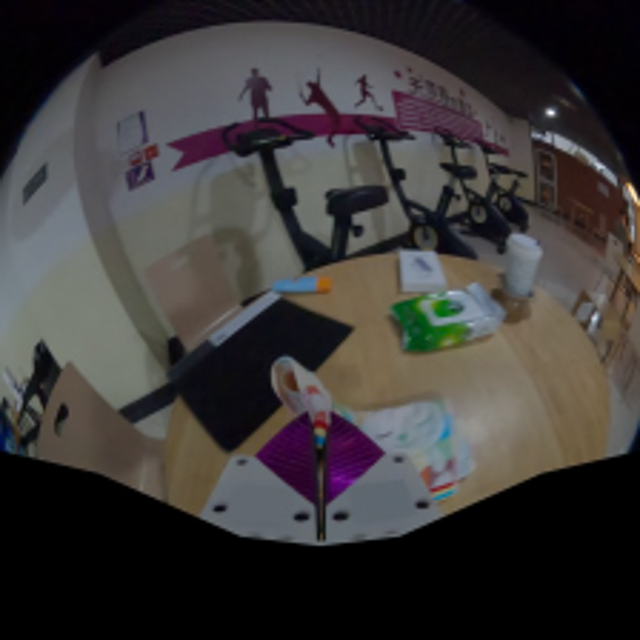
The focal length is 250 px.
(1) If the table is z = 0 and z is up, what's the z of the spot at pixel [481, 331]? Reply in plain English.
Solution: Its height is 2.1 centimetres.
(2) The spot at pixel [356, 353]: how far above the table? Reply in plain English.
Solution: It's 0.0 centimetres up.
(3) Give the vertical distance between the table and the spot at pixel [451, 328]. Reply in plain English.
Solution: Its height is 3.3 centimetres.
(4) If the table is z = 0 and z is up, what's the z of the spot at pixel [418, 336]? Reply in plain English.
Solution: Its height is 2.2 centimetres.
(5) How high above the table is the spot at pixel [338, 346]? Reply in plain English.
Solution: It's 0.0 centimetres up.
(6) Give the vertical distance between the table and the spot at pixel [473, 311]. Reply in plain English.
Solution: Its height is 4.1 centimetres.
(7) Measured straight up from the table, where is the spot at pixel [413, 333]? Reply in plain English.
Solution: Its height is 2.2 centimetres.
